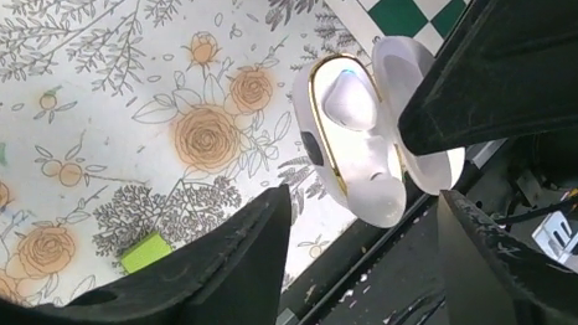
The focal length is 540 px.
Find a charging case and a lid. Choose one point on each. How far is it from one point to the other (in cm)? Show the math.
Charging case: pixel (350, 102), depth ~ 16.3 cm
Lid: pixel (401, 58), depth ~ 16.3 cm
Gap in the image plane ~ 2.0 cm
Depth gap = 16.3 - 16.3 = 0.0 cm
Distance = sqrt(gap in the image plane**2 + depth gap**2) = sqrt(2.0**2 + 0.0**2) = 2.0 cm
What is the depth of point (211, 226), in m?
0.330
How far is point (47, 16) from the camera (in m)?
0.295
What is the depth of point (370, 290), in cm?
37.6
